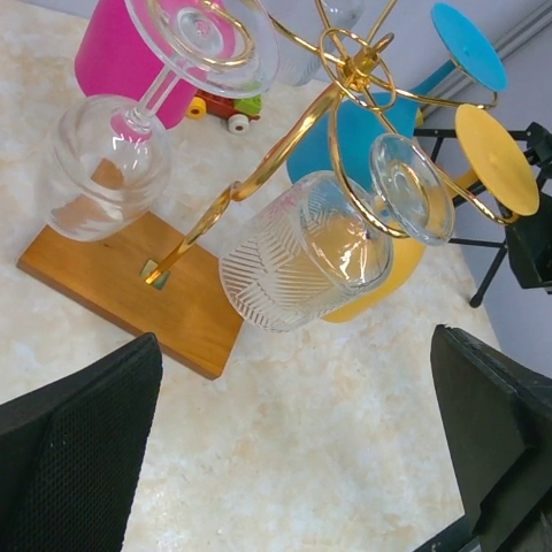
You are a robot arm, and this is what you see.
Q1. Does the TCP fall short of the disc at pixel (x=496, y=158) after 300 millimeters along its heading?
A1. No

